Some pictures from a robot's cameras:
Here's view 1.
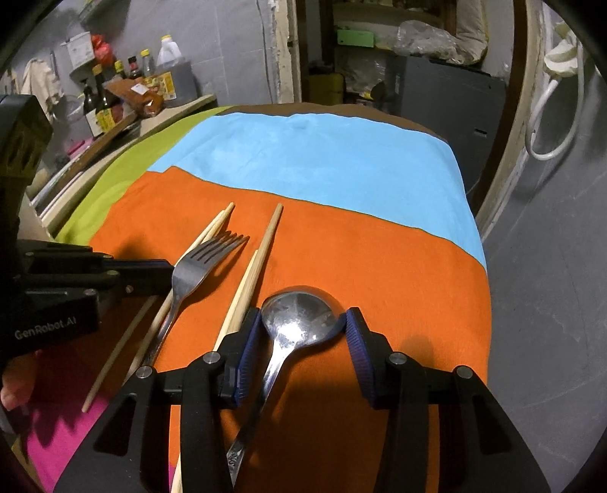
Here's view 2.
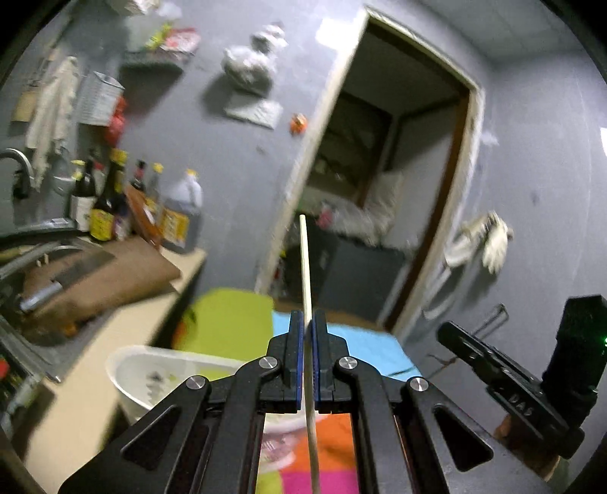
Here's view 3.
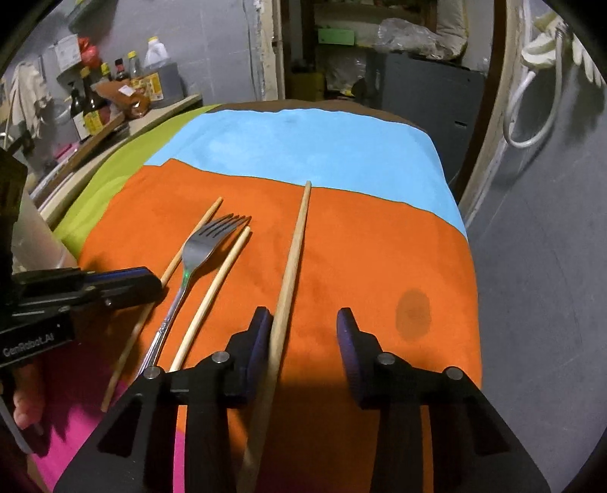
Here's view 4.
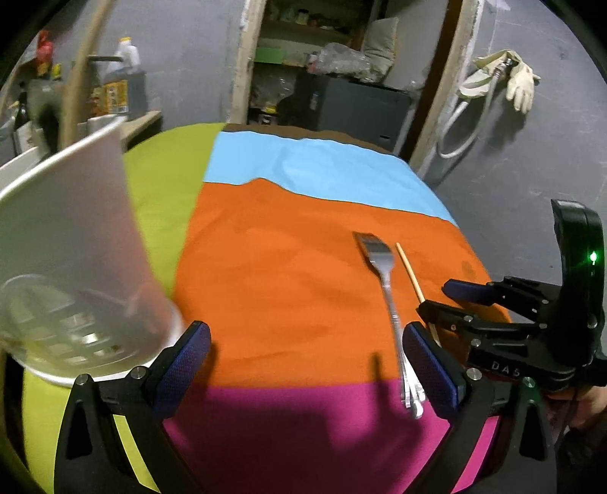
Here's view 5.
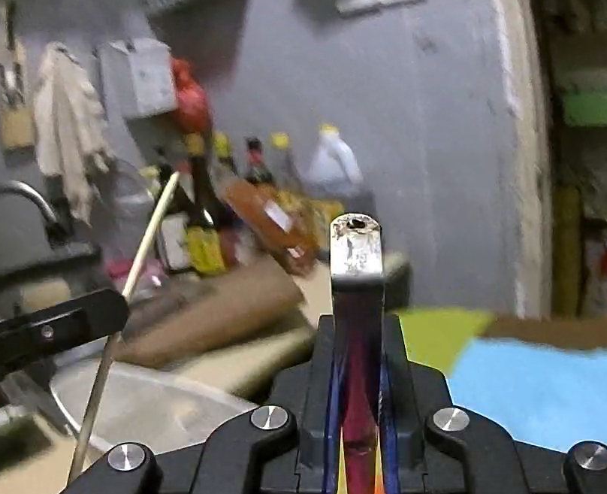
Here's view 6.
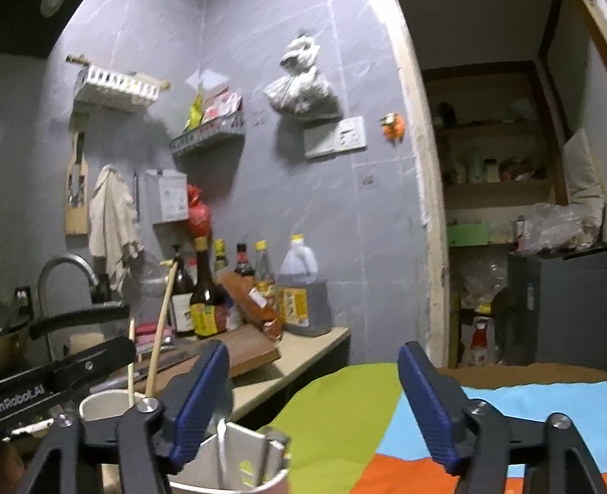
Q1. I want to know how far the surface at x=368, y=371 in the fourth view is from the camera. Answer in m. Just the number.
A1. 0.135

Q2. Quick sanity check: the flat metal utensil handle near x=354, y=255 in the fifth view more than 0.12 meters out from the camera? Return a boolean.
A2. False

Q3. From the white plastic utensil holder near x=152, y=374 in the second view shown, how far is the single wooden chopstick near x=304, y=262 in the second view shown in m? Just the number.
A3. 0.169

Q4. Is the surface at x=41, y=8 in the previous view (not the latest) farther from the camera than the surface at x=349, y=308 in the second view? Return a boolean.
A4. False

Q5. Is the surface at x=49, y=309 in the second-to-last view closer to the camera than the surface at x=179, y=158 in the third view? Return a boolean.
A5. True

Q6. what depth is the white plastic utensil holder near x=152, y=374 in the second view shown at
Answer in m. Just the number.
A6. 0.154

